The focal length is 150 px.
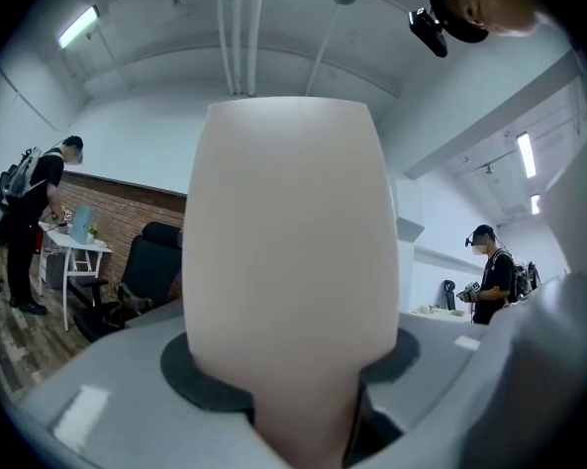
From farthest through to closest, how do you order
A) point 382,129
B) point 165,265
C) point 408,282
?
point 382,129 > point 408,282 > point 165,265

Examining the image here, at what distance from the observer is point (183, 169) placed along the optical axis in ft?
3.447

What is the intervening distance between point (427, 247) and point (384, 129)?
5.650ft

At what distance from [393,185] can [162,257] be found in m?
2.077

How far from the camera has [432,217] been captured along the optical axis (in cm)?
154.7

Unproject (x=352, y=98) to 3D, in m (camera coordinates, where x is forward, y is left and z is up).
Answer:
(1.512, -0.803, 1.859)

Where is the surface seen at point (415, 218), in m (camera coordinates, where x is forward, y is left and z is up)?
(1.173, -1.154, 0.151)

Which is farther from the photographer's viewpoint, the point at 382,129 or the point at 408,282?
the point at 382,129

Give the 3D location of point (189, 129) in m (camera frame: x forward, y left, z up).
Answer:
(1.117, 1.039, 1.041)

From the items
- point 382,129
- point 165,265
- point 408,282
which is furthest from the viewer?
point 382,129

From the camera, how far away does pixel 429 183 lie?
1.670 m

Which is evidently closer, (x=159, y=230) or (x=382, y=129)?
(x=159, y=230)

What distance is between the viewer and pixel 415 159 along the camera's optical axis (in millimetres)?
1157

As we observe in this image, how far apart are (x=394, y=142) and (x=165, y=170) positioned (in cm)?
248.0

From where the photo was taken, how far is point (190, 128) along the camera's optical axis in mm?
1121

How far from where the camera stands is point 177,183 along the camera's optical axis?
1022 millimetres

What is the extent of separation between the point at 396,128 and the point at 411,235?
142.7 cm

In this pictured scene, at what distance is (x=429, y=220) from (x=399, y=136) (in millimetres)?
1135

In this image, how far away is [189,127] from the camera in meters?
1.120

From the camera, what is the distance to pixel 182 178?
103.7 centimetres

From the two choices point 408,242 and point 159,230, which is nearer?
point 159,230

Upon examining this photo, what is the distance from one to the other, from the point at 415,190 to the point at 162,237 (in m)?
2.349

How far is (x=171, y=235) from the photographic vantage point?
38.00 inches
